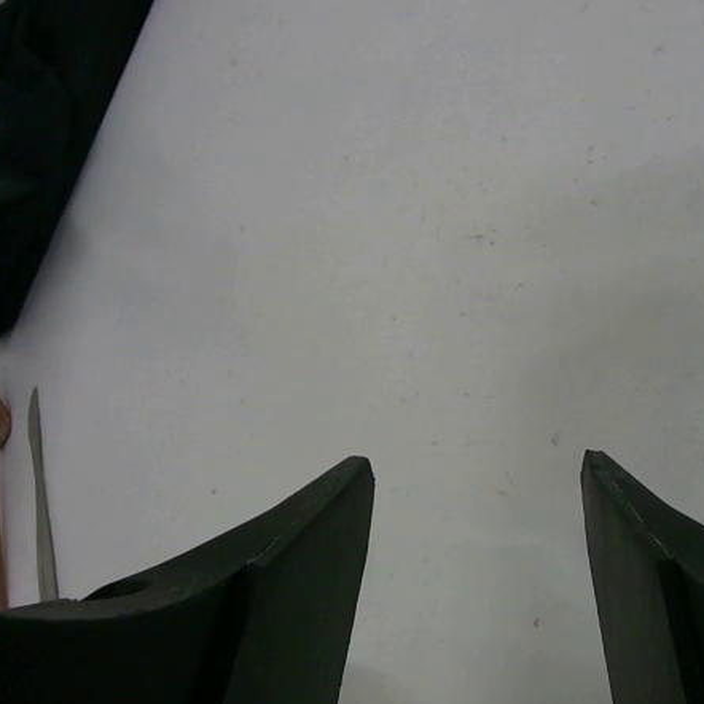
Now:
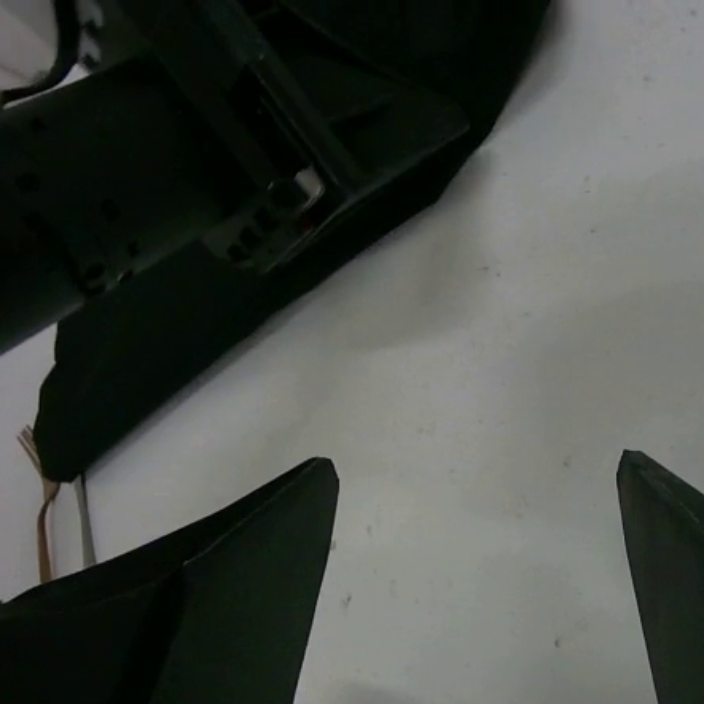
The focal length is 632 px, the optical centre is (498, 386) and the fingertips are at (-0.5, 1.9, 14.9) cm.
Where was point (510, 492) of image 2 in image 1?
[494, 468]
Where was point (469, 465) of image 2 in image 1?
[452, 438]
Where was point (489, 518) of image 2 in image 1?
[471, 494]
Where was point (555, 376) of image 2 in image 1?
[547, 351]
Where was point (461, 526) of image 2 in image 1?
[441, 500]
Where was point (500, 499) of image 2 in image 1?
[484, 474]
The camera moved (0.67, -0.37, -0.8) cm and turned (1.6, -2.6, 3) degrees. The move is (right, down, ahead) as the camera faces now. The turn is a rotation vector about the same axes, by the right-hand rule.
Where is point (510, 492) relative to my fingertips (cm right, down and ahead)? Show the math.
Same point in image 1: (494, 468)
Lens distortion: small
Without the rotation = (494, 468) rotated by (-1.6, 2.6, -3) degrees = (528, 485)
Parallax in x = 528 - 510 = 18 px
Pixels from centre = 528 - 498 = 30 px
Depth = (focal length · move right - pixels from centre · move ahead) / parallax = (632 · 0.67 - 30 · (-0.8)) / 18 = (423.44 - (-24)) / 18 = 447.44 / 18 = 24.9 cm
Right of the camera = (x - centre x) · depth / focal length = (510 - 498) · 24.9 / 632 = 0.5 cm
Down from the camera = (y - centre y) · depth / focal length = (492 - 386) · 24.9 / 632 = 4.2 cm
From the fingertips = (right, down, depth) - fingertips = (0.5, 4.2, 24.9) - (-0.5, 1.9, 14.9) = (1.0, 2.3, 10.0) cm
If I closed now, would that point be between the fingertips? no
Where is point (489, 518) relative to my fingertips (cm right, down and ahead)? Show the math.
Same point in image 1: (471, 494)
Lens distortion: small
Without the rotation = (471, 494) rotated by (-1.6, 2.6, -3) degrees = (506, 513)
Parallax in x = 506 - 489 = 17 px
Pixels from centre = 506 - 498 = 8 px
Depth = (focal length · move right - pixels from centre · move ahead) / parallax = (632 · 0.67 - 8 · (-0.8)) / 17 = (423.44 - (-6.4)) / 17 = 429.84 / 17 = 25.3 cm
Right of the camera = (x - centre x) · depth / focal length = (489 - 498) · 25.3 / 632 = -0.4 cm
Down from the camera = (y - centre y) · depth / focal length = (518 - 386) · 25.3 / 632 = 5.3 cm
From the fingertips = (right, down, depth) - fingertips = (-0.4, 5.3, 25.3) - (-0.5, 1.9, 14.9) = (0.1, 3.4, 10.4) cm
If I closed now, would that point be between the fingertips? no
